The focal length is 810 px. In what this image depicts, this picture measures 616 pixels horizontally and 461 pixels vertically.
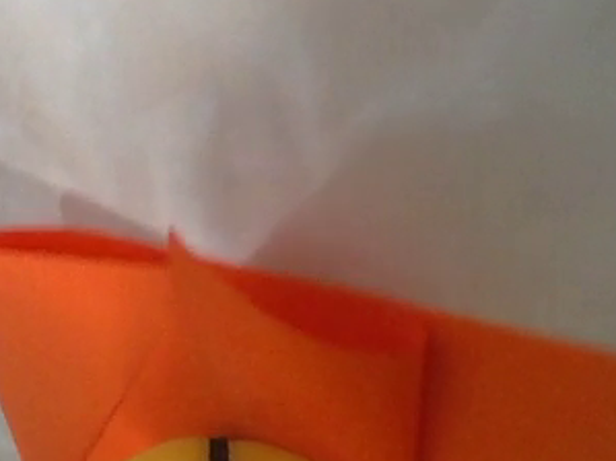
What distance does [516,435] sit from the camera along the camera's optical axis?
6.9cm

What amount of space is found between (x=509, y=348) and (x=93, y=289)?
0.179 ft

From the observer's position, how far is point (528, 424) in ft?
0.222

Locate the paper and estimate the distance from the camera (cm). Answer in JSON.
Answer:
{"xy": [281, 363], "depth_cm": 8.4}

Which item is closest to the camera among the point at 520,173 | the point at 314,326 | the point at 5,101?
the point at 520,173

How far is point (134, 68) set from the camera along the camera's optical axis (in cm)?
8.3

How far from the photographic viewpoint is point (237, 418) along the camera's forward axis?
0.091 m

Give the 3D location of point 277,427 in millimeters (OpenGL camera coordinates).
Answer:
(-3, -21, -88)

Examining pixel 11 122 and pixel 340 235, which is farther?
pixel 11 122

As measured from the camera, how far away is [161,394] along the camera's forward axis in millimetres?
99

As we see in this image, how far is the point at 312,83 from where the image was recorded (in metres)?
0.068

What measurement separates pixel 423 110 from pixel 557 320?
0.018 meters

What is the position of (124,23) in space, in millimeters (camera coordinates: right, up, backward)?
(-19, 21, -81)

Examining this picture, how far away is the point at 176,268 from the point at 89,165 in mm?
17

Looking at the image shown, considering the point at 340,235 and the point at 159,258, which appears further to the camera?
the point at 159,258

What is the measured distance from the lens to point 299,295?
0.079 metres

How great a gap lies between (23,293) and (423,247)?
0.064 m

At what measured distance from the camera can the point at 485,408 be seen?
70mm
